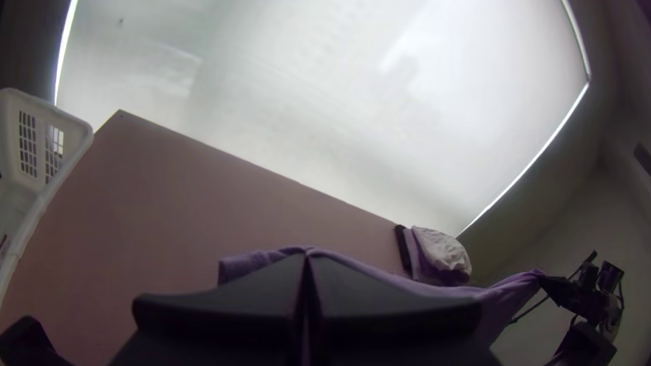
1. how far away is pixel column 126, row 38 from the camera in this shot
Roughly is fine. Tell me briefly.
It's 44 cm away.
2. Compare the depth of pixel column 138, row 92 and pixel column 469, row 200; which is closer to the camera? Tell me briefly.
Pixel column 138, row 92 is the nearer one.
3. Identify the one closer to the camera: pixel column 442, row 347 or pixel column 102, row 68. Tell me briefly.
pixel column 442, row 347
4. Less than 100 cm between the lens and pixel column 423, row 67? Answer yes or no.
yes
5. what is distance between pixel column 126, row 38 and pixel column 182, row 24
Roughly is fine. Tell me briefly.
~18 cm
